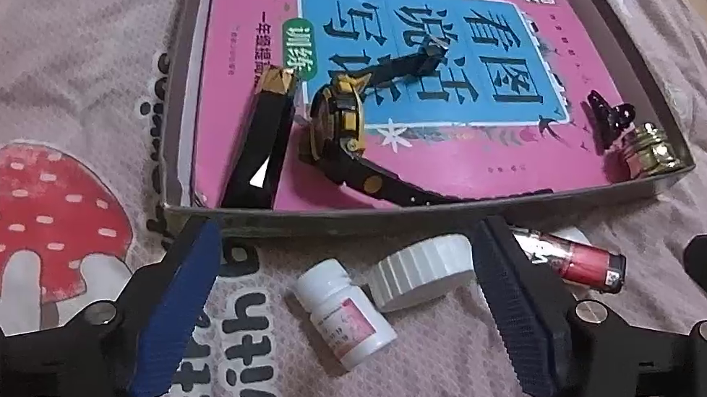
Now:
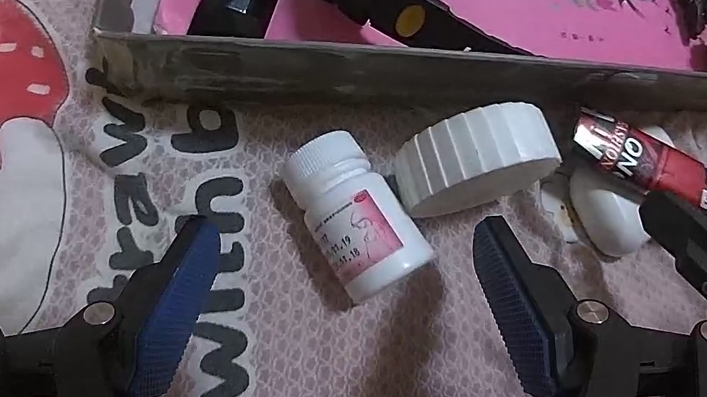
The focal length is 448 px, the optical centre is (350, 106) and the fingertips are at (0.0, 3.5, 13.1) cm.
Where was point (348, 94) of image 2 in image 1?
[334, 234]
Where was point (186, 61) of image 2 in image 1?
[226, 223]
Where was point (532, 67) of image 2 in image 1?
[460, 209]
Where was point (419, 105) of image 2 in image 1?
[385, 235]
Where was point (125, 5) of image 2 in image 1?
[176, 181]
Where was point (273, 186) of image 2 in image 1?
[286, 297]
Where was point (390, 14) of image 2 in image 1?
[359, 179]
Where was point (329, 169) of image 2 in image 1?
[325, 286]
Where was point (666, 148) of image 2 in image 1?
[573, 244]
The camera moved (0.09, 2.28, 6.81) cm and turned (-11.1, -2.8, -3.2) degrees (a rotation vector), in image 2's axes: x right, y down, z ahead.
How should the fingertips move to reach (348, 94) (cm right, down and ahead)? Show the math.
In image 1: (334, 234)
Lens distortion: too large to triangulate
Depth by eye ≈ 13.8 cm
Right of the camera = (x - centre x) * depth / focal length = (348 - 350) * 13.8 / 448 = -0.1 cm
Down from the camera = (y - centre y) * depth / focal length = (94 - 106) * 13.8 / 448 = -0.4 cm
From the fingertips = (right, down, depth) - fingertips = (-0.1, -0.4, 13.8) - (0.0, 3.5, 13.1) = (-0.1, -3.9, 0.7) cm
If I closed now, would that point be between the fingertips? no
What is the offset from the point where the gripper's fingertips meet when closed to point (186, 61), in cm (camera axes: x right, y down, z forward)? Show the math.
In image 1: (226, 223)
Lens distortion: too large to triangulate
Depth by eye ≈ 11.6 cm
Right of the camera ≈ -4.5 cm
Down from the camera ≈ -1.2 cm
From the fingertips = (right, down, depth) - fingertips = (-4.5, -1.2, 11.6) - (0.0, 3.5, 13.1) = (-4.5, -4.7, -1.5) cm
If I closed now, would that point be between the fingertips? no
